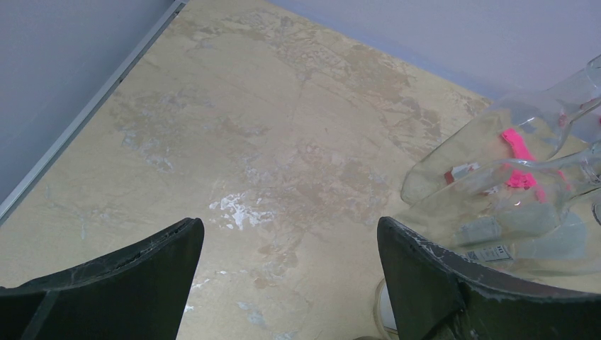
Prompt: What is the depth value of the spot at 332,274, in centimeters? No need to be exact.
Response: Around 36cm

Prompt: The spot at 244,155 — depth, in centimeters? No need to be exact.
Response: Around 40cm

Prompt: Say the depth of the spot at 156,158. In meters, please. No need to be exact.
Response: Around 0.38m

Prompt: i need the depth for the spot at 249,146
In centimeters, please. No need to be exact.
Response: Around 40cm

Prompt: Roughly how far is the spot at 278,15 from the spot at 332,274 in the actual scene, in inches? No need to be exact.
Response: Around 16in

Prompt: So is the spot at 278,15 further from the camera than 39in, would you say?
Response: No

